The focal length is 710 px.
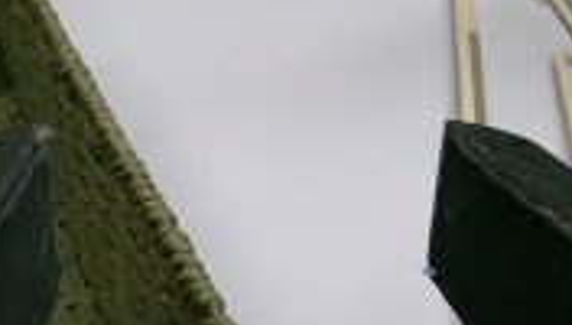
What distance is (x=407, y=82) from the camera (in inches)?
16.58

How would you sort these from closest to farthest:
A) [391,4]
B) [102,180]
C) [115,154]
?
[115,154] < [102,180] < [391,4]

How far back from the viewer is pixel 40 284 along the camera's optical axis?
0.09 metres

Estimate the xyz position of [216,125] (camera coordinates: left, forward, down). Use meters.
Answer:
(0.039, 0.377, -0.020)

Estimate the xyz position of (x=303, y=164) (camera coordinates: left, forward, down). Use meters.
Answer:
(-0.008, 0.362, 0.001)

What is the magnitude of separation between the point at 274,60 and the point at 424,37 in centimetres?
10.0

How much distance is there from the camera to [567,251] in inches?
3.16

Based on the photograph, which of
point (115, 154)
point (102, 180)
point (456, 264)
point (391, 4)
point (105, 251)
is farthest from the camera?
point (391, 4)

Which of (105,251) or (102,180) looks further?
(105,251)

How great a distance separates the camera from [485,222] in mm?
96

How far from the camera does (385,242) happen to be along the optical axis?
0.33 metres

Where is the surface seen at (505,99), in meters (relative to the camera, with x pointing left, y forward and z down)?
(-0.123, 0.420, -0.036)

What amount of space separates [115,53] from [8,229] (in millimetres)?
349

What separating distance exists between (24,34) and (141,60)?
14.4 centimetres

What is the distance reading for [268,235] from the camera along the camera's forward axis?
0.33 meters

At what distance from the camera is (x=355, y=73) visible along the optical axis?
0.42 meters

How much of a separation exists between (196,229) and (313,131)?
94 millimetres

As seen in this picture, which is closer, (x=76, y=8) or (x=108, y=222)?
(x=108, y=222)

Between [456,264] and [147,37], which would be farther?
[147,37]

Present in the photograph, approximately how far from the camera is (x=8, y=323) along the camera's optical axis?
0.08 m

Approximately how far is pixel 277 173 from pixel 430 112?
10.2 cm

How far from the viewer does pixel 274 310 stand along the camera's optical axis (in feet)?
0.97

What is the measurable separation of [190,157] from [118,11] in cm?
14.5
